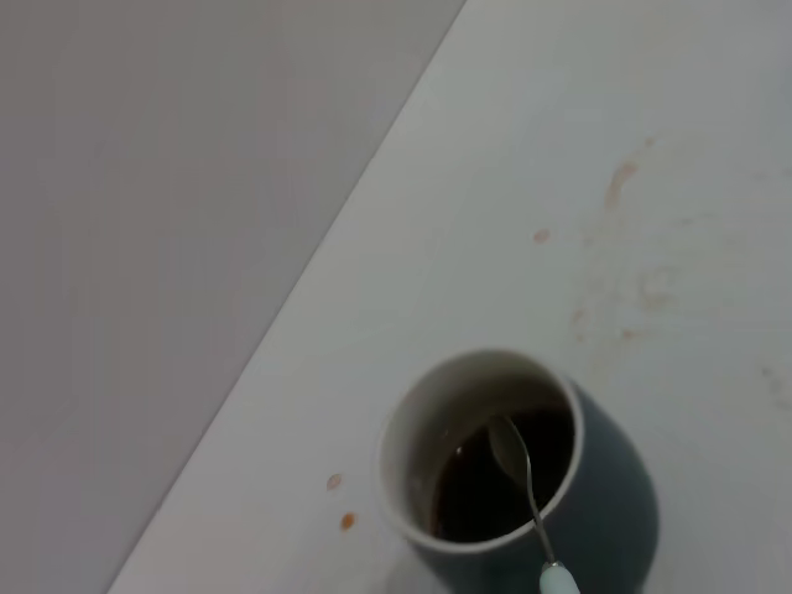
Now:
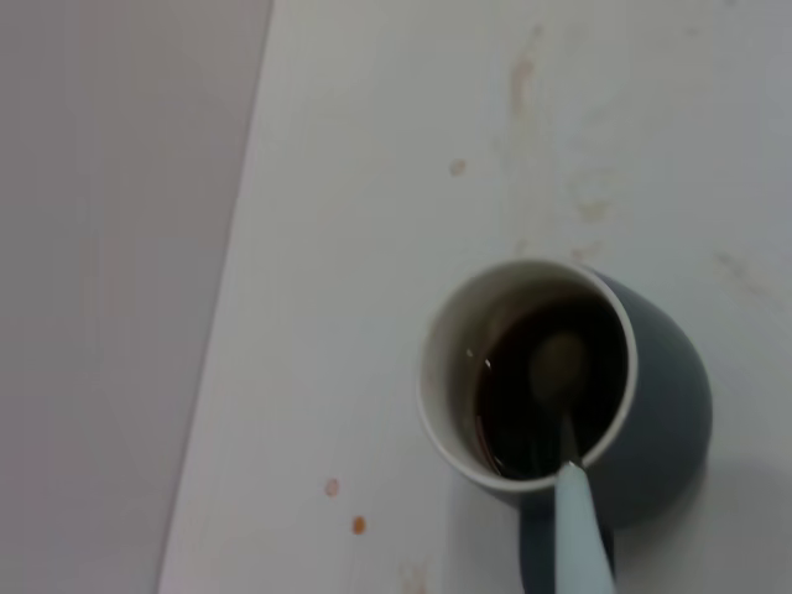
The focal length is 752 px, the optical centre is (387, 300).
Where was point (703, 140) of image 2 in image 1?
[771, 266]
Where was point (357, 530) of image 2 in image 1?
[344, 525]
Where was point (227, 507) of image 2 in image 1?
[235, 475]
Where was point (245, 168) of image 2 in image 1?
[355, 195]
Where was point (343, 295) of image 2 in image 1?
[403, 319]
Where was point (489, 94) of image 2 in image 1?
[589, 183]
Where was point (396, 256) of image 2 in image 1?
[461, 298]
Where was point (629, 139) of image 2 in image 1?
[703, 249]
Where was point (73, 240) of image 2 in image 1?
[193, 197]
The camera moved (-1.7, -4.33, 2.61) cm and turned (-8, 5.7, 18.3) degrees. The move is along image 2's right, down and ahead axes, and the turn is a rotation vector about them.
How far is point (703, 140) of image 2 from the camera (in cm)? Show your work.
Match in image 1: (771, 266)
Lens distortion: small
Without the rotation = (771, 266) rotated by (8, -5.7, -18.3) degrees = (645, 59)
Disparity in y = 59 - 140 = -81 px
Pixels from centre = 59 - 300 = -241 px
Depth = (focal length * move down - pixels from centre * move ahead) / disparity = (752 * (-4.33) - (-241) * 2.61) / (-81) = (-3256.16 - (-629.01)) / (-81) = -2627.15 / (-81) = 32.4 cm
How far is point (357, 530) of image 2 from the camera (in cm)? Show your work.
Match in image 1: (344, 525)
Lens distortion: small
Without the rotation = (344, 525) rotated by (8, -5.7, -18.3) degrees = (327, 431)
Disparity in y = 431 - 530 = -99 px
Pixels from centre = 431 - 300 = 131 px
Depth = (focal length * move down - pixels from centre * move ahead) / disparity = (752 * (-4.33) - 131 * 2.61) / (-99) = (-3256.16 - 341.91) / (-99) = -3598.07 / (-99) = 36.3 cm
